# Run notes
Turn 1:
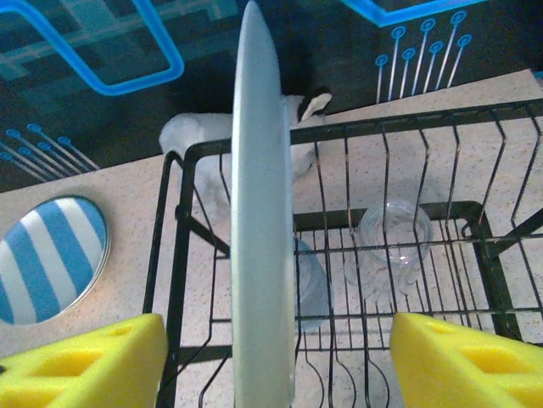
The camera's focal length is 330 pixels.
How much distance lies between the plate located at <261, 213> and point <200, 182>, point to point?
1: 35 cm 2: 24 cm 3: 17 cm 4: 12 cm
1
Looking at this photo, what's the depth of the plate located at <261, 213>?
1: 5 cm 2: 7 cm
2
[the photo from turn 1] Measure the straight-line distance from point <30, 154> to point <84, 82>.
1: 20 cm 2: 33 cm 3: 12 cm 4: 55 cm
1
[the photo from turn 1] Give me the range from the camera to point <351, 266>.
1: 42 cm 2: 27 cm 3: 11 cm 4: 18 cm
1
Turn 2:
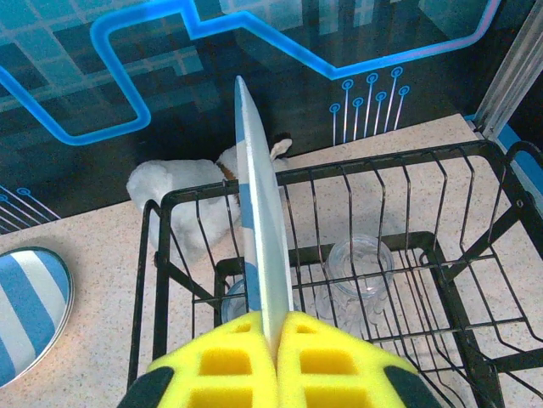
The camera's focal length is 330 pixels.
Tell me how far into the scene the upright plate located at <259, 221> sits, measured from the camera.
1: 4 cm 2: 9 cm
2
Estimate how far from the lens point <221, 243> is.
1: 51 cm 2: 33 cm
1
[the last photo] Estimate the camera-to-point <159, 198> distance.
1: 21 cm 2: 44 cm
2
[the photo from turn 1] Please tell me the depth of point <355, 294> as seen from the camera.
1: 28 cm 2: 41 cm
2
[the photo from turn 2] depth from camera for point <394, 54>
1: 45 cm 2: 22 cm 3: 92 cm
1
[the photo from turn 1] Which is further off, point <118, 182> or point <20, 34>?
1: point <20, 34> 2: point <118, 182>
2
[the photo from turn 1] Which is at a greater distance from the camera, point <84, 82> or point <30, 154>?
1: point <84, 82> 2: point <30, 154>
2
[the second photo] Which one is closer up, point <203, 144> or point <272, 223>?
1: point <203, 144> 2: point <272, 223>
2
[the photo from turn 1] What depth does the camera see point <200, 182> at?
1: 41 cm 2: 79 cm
1
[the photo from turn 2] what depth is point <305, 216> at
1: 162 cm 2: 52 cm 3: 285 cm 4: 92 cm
2
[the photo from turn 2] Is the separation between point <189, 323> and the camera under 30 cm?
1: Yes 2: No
2
